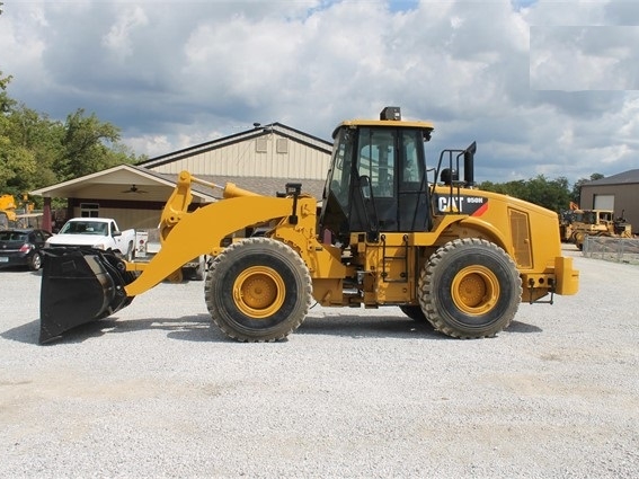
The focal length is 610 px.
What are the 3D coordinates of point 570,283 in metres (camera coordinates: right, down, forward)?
(3.78, 0.66, 9.15)

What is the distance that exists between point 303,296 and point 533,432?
12.7 feet

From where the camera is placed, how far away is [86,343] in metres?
8.02

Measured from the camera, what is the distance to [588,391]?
20.8 feet

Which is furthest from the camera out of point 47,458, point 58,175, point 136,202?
point 58,175

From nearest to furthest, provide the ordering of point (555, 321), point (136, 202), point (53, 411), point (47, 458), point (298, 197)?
point (47, 458)
point (53, 411)
point (298, 197)
point (555, 321)
point (136, 202)

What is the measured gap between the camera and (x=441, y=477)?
14.0ft

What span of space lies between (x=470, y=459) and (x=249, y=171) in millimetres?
26855

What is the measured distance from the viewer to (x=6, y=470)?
13.7 feet

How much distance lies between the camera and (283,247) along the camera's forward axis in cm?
843

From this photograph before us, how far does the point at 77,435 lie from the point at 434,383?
3.56 metres

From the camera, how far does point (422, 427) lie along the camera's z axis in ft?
17.0

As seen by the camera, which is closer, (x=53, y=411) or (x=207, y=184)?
(x=53, y=411)

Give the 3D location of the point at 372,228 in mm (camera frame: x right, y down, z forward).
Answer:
(778, -166, 8912)

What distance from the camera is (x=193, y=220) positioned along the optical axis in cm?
868

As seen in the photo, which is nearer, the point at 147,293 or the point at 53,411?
the point at 53,411

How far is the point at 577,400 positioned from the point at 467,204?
3831 millimetres

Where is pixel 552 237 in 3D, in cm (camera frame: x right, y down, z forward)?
(361, -4, 942)

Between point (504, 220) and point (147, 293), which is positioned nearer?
point (504, 220)

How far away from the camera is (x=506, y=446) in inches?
190

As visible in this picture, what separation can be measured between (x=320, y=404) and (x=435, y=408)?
108 cm

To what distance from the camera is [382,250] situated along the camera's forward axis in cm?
894

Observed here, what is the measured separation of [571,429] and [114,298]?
6.12 m
